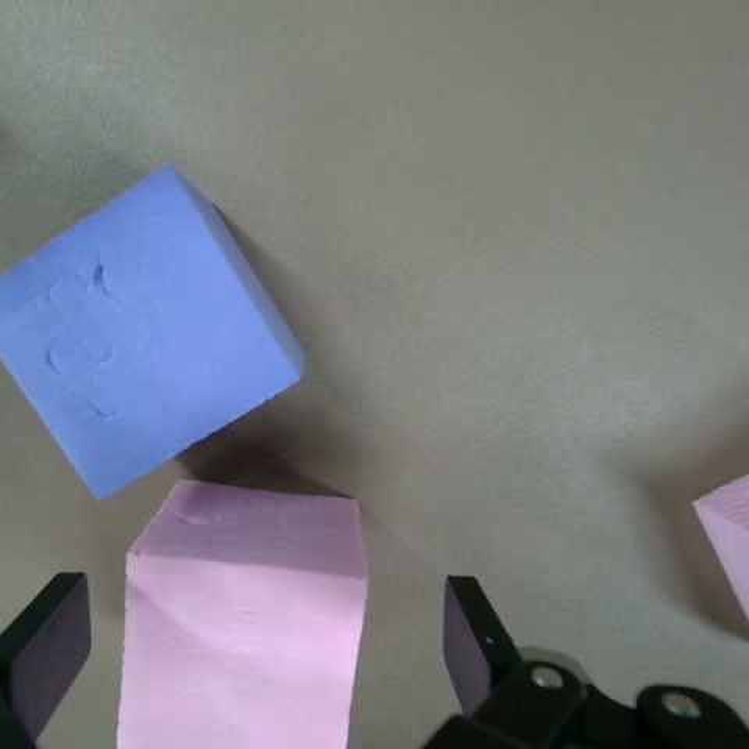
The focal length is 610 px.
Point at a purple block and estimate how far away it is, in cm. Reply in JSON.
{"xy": [138, 331], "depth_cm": 14.2}
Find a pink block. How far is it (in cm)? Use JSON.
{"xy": [248, 581], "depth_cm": 14.9}
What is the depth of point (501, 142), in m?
0.19
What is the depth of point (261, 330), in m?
0.14
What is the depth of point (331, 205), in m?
0.20
